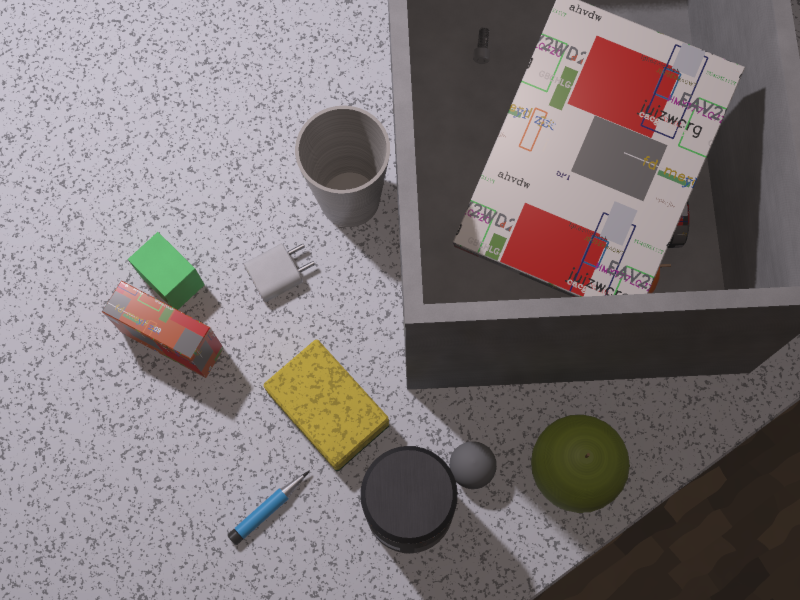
Q1. What's the z-distance of the box near (x=597, y=154) from the camera?
A1. Somewhere near 34.6in.

Q2. What's the camera's distance to the marker near (x=264, y=510)?
A2. Approximately 38.1in.

Q3. depth of the plug near (x=275, y=271)
A3. It's about 40.1in away.

Q4. distance camera the block near (x=166, y=271)
A4. 39.0in or so.

Q5. Could you estimate how far the point at (x=106, y=197) is from the camera?
A5. 41.8in from the camera.

Q6. Guess how far the point at (x=683, y=289) is from the lens.
A6. I'd estimate 40.5in.

Q7. How far does the camera sit from the point at (x=477, y=120)?
A7. It's roughly 42.4in from the lens.

